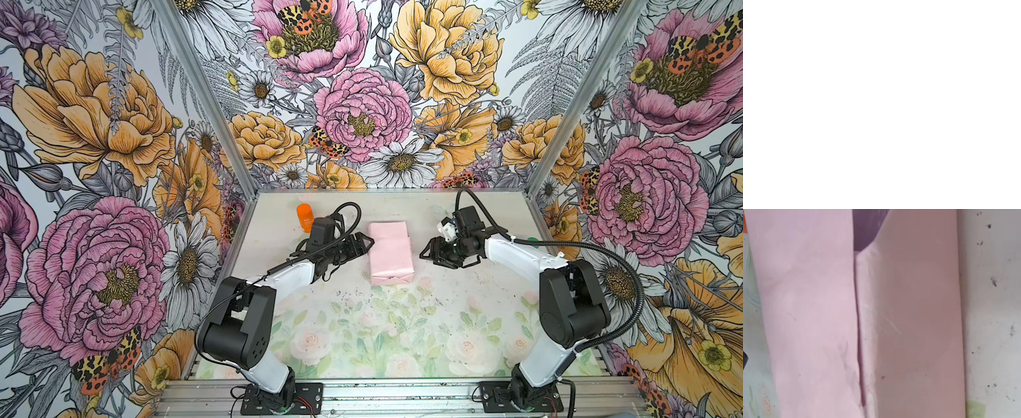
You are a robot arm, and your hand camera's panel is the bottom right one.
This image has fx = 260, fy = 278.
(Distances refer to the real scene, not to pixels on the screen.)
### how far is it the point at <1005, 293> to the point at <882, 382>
about 8.9 centimetres

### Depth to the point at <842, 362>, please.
about 14.0 centimetres

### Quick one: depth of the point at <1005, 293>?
about 14.8 centimetres

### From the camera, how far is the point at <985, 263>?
about 15.9 centimetres

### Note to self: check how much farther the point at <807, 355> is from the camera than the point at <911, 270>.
about 3.3 centimetres

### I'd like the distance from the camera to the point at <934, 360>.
about 14.7 centimetres

